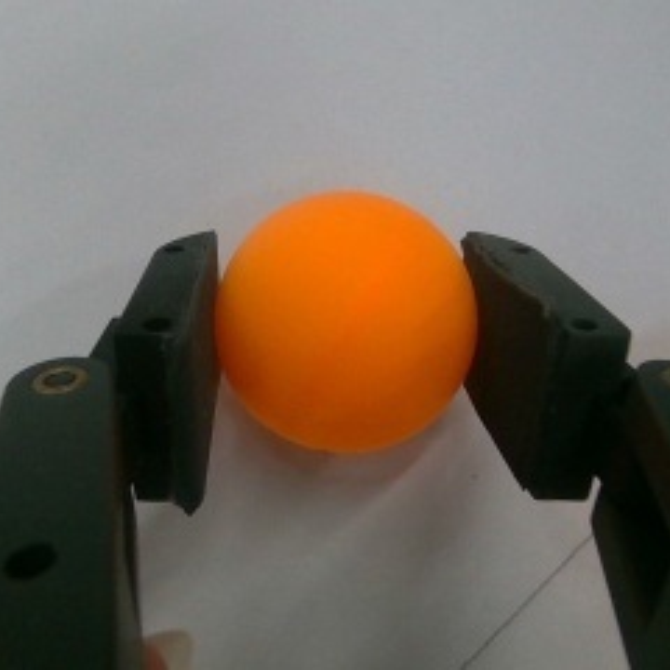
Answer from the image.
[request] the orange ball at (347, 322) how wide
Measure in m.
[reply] 0.039 metres
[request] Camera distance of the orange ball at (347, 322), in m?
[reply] 0.083 metres
